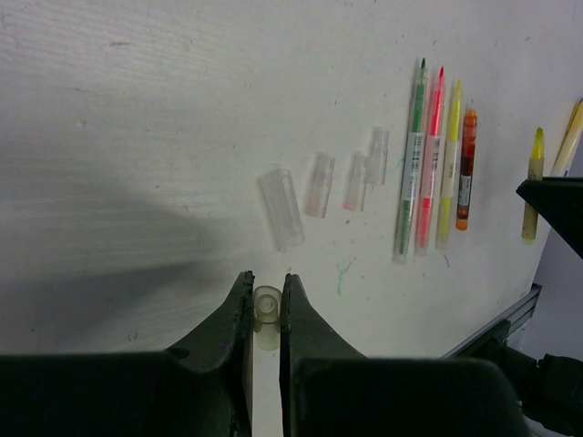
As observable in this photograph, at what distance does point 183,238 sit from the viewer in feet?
0.489

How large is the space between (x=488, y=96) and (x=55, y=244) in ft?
1.115

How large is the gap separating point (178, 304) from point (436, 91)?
213mm

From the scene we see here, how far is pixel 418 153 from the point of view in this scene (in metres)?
0.241

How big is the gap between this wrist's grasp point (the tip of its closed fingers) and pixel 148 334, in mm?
60

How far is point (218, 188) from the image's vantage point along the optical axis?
153mm

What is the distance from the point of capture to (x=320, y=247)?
0.211 meters

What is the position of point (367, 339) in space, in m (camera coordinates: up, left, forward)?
(-0.095, -0.057, 0.285)

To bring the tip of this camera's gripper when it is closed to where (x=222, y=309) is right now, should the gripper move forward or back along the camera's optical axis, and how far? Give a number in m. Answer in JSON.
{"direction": "back", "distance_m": 0.045}

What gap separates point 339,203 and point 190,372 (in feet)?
0.582

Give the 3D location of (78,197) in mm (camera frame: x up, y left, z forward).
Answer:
(8, 73, 118)

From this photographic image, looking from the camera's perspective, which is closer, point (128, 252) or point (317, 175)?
point (128, 252)

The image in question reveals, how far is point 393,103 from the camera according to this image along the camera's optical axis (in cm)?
22.0

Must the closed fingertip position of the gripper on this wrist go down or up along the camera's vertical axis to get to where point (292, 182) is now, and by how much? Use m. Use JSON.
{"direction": "up", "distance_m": 0.044}

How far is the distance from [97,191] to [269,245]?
0.085 meters

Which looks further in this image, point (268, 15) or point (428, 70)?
point (428, 70)

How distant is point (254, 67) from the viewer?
0.489 ft

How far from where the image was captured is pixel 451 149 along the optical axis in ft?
0.924

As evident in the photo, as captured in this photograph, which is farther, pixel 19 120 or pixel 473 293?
pixel 473 293

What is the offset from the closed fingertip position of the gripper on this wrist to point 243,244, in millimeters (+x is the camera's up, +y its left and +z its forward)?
(13, 18, 23)

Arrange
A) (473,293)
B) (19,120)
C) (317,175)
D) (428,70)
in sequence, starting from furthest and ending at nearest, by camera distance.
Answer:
(473,293) > (428,70) > (317,175) > (19,120)

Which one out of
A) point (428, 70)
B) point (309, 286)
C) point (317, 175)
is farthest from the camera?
point (428, 70)

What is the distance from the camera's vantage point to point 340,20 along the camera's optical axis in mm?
173

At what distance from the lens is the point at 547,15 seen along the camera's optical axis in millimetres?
353

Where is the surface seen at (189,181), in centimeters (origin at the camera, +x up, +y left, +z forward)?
(1.6, 4.4, 14.3)

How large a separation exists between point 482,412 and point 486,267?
476mm

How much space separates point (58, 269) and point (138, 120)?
5.8 cm
